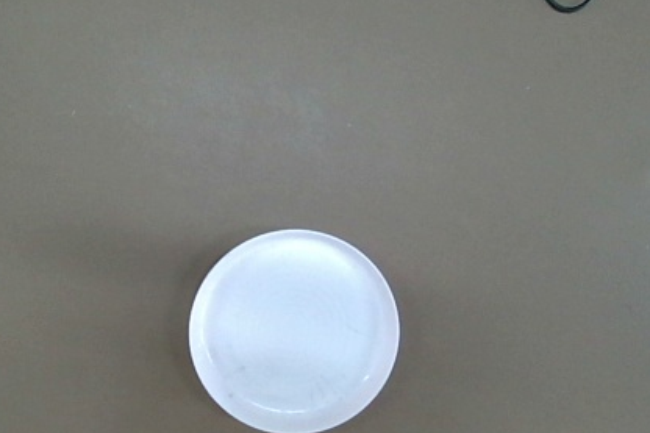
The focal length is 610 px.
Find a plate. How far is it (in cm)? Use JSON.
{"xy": [294, 322], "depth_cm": 54.2}
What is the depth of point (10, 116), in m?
0.526
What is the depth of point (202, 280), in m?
0.544
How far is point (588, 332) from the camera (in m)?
0.554
